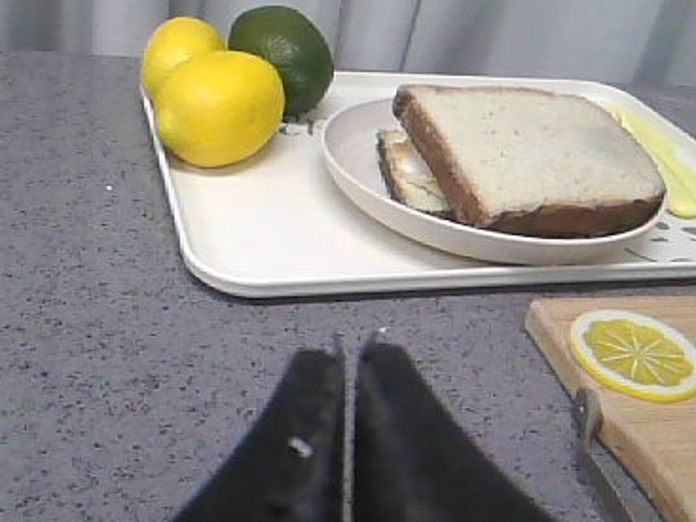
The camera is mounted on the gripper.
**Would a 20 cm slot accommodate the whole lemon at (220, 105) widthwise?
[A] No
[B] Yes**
B

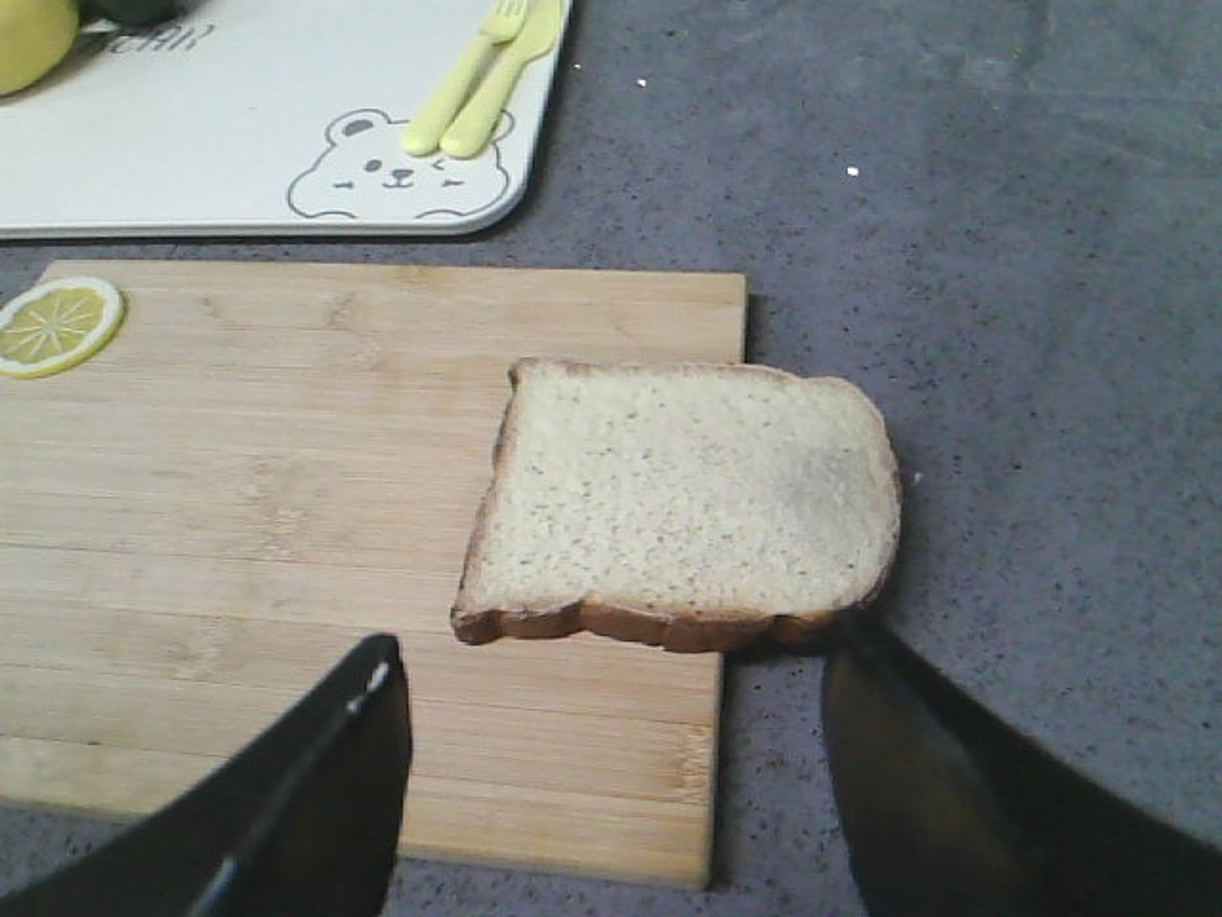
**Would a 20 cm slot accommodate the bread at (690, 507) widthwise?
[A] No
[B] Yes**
B

